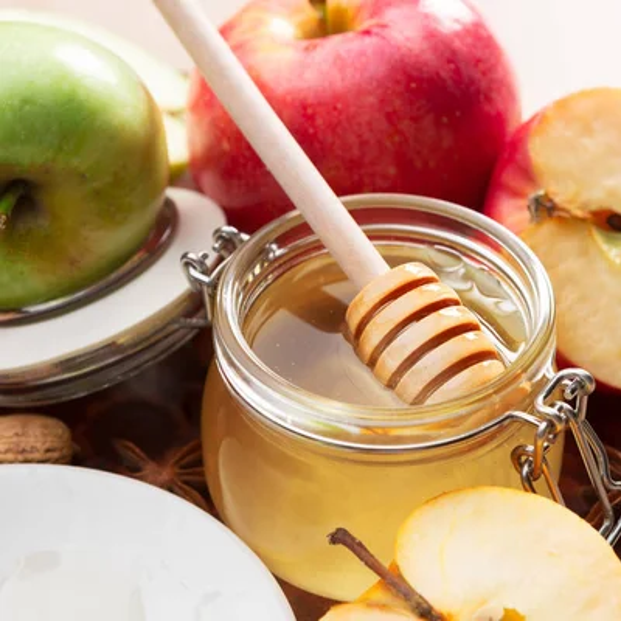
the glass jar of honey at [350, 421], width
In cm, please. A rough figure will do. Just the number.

8

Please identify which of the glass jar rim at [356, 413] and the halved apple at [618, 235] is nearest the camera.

glass jar rim

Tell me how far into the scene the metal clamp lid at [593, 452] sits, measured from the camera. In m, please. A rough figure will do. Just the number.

0.40

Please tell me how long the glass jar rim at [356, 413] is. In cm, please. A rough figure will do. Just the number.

8

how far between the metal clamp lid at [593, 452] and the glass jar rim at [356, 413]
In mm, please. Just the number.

62

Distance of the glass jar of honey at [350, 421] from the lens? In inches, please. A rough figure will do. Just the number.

15

